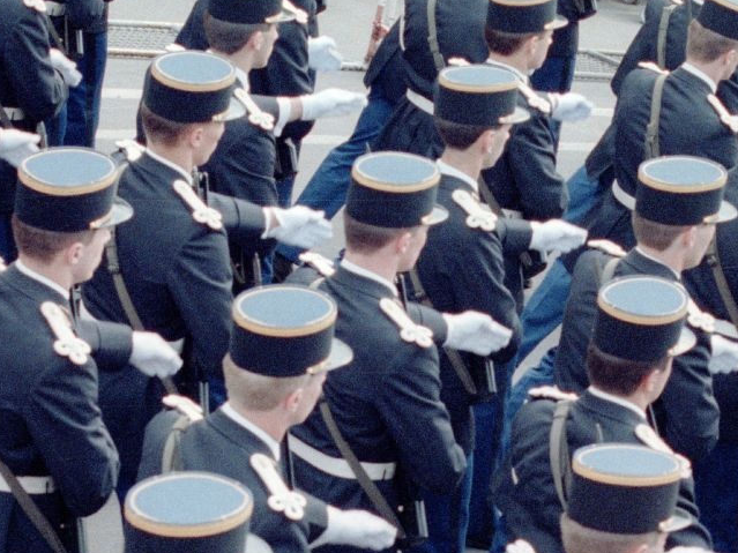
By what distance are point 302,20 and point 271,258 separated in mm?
1115

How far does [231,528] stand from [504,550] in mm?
1670

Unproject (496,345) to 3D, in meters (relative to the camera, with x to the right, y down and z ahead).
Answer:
(0.37, 0.20, 6.33)

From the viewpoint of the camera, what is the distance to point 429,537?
247 inches

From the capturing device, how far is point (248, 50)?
746 cm

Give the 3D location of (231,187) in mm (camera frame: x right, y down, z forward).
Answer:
(-465, -301, 7386)

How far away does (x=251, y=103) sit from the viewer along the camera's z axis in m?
7.32

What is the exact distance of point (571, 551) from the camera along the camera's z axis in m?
4.81

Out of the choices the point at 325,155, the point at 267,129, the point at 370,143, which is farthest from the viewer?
the point at 325,155

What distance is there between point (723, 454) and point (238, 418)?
2.31m

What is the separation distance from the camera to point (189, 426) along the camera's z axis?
5.15 metres

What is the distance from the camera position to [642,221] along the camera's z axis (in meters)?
6.25

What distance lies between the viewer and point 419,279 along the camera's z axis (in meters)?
6.56

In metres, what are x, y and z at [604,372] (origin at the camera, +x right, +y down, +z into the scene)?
(0.59, 0.24, 5.46)

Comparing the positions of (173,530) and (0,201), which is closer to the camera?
(173,530)

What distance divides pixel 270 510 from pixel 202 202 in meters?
1.60

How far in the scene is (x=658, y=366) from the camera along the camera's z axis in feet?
17.9

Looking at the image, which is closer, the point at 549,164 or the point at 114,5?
the point at 549,164

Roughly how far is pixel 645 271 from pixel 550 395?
796mm

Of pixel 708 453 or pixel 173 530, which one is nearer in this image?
pixel 173 530

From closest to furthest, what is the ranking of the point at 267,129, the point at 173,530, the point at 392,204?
the point at 173,530, the point at 392,204, the point at 267,129

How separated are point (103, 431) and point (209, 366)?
95 cm

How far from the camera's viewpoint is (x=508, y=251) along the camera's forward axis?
22.9 feet
